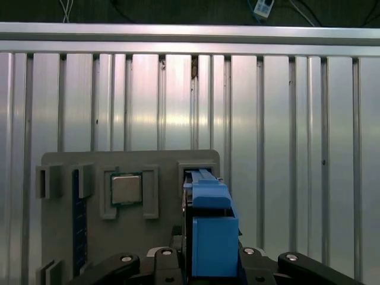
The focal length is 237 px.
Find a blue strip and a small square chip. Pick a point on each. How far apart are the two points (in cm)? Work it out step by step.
Blue strip: at (75, 220), depth ≈ 25.1 cm
Small square chip: at (127, 189), depth ≈ 26.3 cm
Gap across the image ≈ 6.2 cm
Depth gap = 26.3 - 25.1 = 1.2 cm
Straight-line distance = √(gap across the image² + depth gap²) = √(6.2² + 1.2²) = 6.3 cm
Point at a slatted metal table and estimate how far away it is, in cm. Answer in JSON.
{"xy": [285, 148], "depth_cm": 28.7}
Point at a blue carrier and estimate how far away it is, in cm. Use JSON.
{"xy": [210, 232], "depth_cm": 11.0}
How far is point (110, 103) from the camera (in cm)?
28.5
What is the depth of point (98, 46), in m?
0.285
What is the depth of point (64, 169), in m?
0.268
